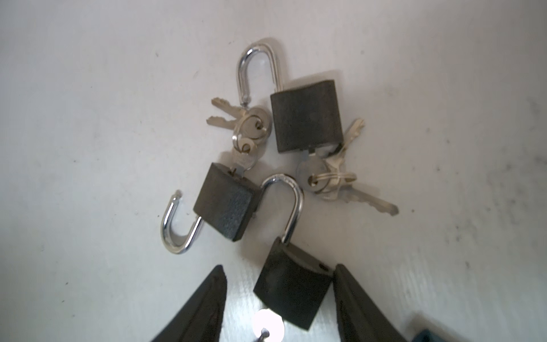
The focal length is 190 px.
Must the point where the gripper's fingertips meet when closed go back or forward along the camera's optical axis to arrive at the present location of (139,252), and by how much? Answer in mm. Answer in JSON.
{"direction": "forward", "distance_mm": 32}

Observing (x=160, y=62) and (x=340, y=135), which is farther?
(x=160, y=62)

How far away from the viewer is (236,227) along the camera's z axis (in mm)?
98

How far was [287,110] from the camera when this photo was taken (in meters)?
0.10

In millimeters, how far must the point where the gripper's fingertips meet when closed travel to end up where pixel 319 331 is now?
37

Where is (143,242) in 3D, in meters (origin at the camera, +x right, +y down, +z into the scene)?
(-0.090, 0.047, 0.126)

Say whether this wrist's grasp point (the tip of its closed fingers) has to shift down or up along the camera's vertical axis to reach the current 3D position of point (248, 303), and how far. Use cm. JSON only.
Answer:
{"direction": "down", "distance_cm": 2.2}

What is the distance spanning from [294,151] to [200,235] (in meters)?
0.07

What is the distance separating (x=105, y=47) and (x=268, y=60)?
124mm

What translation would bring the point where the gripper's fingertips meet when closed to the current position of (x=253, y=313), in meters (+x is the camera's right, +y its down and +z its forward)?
(-0.014, 0.027, 0.013)

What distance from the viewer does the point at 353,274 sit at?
0.10m

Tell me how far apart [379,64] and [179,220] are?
139 millimetres

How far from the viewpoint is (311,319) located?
90 mm

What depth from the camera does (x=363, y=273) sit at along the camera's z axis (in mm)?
95

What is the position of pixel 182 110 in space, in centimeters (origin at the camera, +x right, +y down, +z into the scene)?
(-6.1, -3.3, 12.0)

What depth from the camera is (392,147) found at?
9.3 centimetres

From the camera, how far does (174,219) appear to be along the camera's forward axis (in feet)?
0.40

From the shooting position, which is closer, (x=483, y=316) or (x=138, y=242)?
(x=483, y=316)

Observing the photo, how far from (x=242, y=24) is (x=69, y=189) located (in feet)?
0.55

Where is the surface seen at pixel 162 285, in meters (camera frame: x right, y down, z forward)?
(-0.075, 0.071, 0.122)

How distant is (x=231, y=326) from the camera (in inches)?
4.36

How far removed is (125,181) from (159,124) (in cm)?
4.4

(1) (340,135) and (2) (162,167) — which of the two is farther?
(2) (162,167)

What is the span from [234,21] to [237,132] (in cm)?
6.2

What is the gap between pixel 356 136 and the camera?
9.5 centimetres
